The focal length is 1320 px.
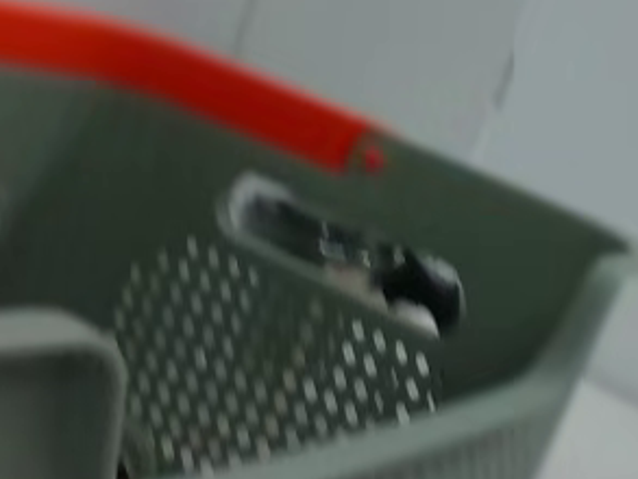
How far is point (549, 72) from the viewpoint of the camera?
1.01 m

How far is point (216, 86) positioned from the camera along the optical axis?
0.53m

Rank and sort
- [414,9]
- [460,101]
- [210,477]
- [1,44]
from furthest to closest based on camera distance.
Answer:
[460,101] → [414,9] → [1,44] → [210,477]

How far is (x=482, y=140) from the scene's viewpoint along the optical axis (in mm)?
1038

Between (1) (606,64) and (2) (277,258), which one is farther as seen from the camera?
(1) (606,64)

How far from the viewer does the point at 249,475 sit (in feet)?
0.81

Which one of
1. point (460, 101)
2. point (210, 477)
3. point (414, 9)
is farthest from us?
point (460, 101)

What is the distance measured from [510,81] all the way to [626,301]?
19.2 cm

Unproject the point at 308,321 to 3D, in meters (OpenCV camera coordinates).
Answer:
(-0.004, 0.032, 0.512)

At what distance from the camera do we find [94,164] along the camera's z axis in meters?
0.54

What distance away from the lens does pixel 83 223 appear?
542mm

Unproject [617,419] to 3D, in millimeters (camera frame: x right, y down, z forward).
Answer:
(209, 126, 929)

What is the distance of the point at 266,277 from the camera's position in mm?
522

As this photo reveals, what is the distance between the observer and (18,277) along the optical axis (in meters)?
0.54

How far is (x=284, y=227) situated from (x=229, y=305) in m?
0.12

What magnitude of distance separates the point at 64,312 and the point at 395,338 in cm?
14.5

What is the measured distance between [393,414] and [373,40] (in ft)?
1.23

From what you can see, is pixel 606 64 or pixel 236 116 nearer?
pixel 236 116

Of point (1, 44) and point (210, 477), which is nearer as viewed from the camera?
point (210, 477)

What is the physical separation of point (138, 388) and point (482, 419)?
0.814 ft

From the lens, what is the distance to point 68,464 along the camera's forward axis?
0.21 m

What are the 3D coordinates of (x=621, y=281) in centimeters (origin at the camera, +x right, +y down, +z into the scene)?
(8.6, 1.2, 37.4)

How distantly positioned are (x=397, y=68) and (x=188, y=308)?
0.36 metres
